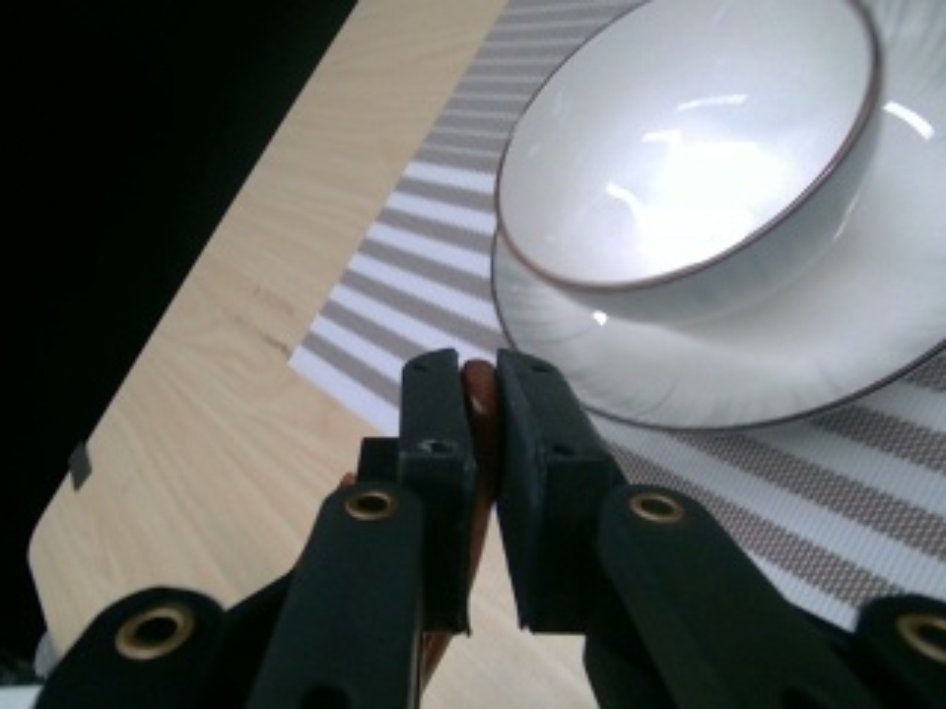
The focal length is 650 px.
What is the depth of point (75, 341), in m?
0.546
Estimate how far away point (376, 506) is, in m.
0.071
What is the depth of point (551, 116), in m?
0.238
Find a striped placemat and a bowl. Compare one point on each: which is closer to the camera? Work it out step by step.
Striped placemat: pixel (873, 497), depth ≈ 18.7 cm
Bowl: pixel (660, 116), depth ≈ 23.6 cm
Compare the depths: 18.7 < 23.6
Answer: striped placemat
